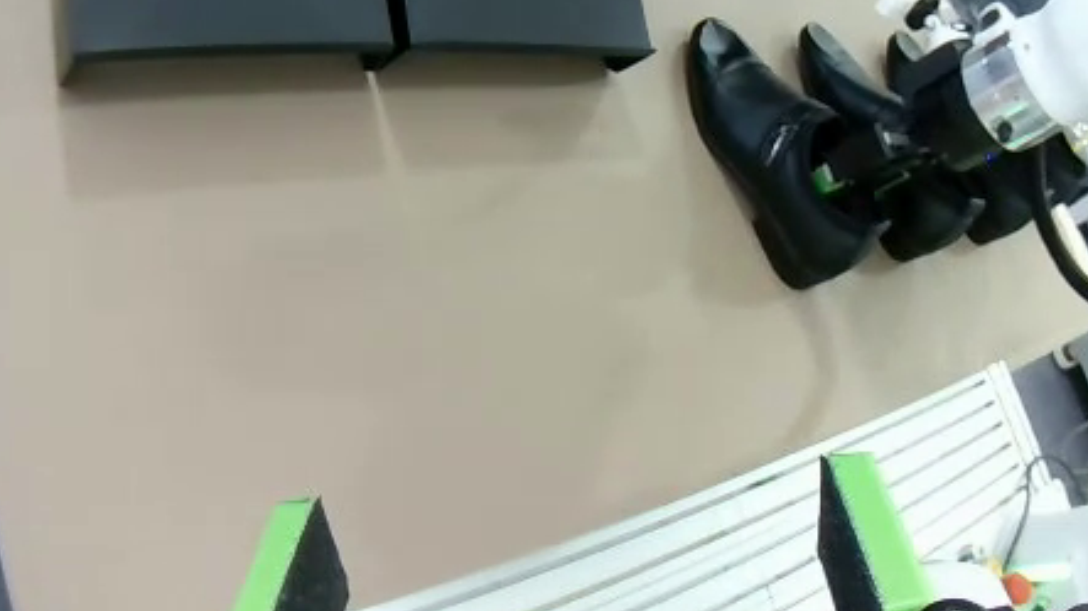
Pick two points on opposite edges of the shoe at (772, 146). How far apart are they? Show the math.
Real size ≈ 10.4 cm
Edge pixels: (728, 171), (834, 113)
Size in the image = sqrt((834 - 728)^2 + (171 - 113)^2) = 121 px
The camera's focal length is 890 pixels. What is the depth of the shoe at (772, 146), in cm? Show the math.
Distance from the camera = focal length * real size / size in the image = 890 * 10.4 / 121 = 76.5 cm
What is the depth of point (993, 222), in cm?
90.7
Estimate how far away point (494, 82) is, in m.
0.691
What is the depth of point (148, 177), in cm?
52.3
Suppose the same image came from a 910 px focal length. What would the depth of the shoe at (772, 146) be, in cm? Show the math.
Distance from the camera = focal length * real size / size in the image = 910 * 10.4 / 121 = 78.2 cm
